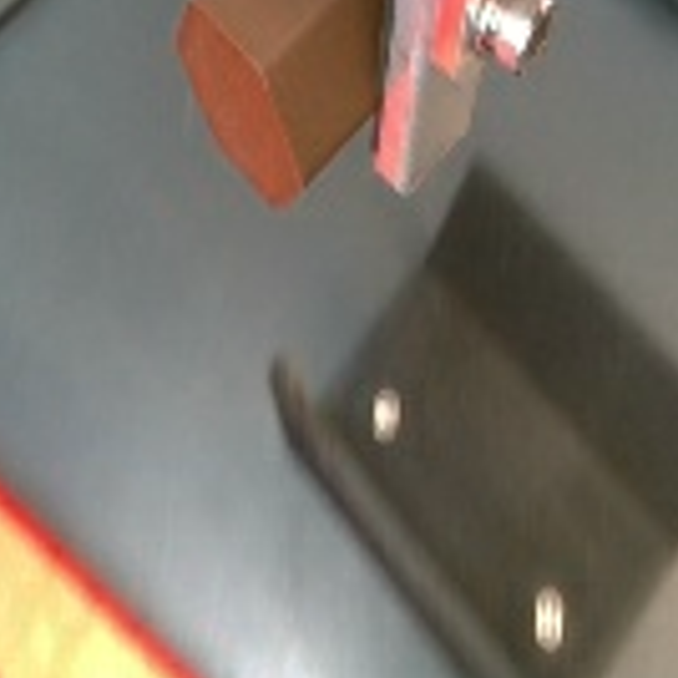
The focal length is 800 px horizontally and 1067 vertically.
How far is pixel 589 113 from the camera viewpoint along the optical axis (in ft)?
1.122

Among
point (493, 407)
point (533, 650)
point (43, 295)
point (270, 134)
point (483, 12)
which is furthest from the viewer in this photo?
point (43, 295)

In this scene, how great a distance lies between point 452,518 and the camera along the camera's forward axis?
29.3cm

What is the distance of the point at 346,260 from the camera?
0.327m

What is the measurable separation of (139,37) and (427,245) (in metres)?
0.153

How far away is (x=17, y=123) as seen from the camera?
34.7 cm

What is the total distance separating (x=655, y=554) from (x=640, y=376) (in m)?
0.047

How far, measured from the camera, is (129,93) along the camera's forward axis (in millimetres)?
350

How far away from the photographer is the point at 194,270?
32.8 centimetres

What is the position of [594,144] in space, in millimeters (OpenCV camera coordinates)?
(108, -62, 338)

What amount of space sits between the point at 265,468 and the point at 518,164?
0.142 metres

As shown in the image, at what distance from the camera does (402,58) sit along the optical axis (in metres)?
0.120

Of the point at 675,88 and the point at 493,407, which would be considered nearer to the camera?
the point at 493,407

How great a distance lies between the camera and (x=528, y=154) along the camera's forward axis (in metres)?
0.338

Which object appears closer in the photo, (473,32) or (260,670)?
(473,32)

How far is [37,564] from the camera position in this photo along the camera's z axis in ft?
0.823

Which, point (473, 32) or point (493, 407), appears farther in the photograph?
point (493, 407)

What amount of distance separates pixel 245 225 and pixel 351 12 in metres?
0.210

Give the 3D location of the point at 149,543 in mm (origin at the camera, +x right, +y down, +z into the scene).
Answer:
(-71, 57, 301)

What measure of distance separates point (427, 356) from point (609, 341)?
0.066m

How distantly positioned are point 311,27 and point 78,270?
0.233 meters

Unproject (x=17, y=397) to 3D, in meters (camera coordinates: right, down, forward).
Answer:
(-0.130, 0.018, 0.316)

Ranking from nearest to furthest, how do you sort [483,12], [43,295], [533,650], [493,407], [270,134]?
[483,12]
[270,134]
[533,650]
[493,407]
[43,295]
